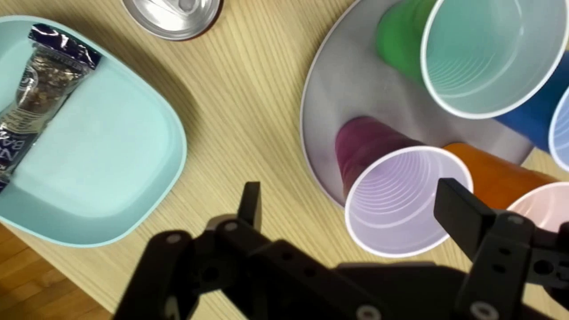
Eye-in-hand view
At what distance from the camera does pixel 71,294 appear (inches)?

About 49.4 inches.

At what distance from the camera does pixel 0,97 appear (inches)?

About 11.1 inches.

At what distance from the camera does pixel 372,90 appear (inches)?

About 12.6 inches.

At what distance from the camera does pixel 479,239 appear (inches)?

About 4.9 inches.

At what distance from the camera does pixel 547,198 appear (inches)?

About 10.7 inches.

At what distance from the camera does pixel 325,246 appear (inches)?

About 15.5 inches.

